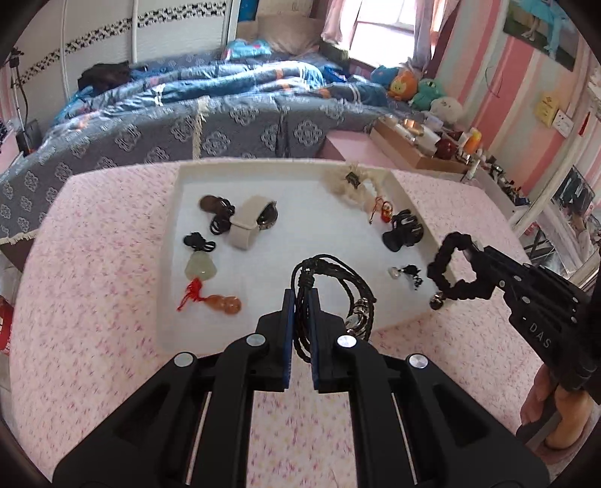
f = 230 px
Depth-wise, which is further back, point x=174, y=380 or point x=129, y=177?
Answer: Point x=129, y=177.
Depth of point x=156, y=192 from the viewer, in cm?
Answer: Approximately 27.9 cm.
Tell me how far into the scene point x=328, y=44 sits, measured from the camera. In cm, please.
Answer: Approximately 151.4 cm.
distance camera point x=240, y=289
In cm, please.
Answer: Approximately 22.2 cm.
In this image, is point x=115, y=194 over 15 cm away from the camera?
Answer: Yes.
How far from point x=129, y=177 is point x=174, y=380, in cm?
Answer: Approximately 36.2 cm.
Camera-to-point x=202, y=51 range, in cm?
Answer: Approximately 149.2 cm.
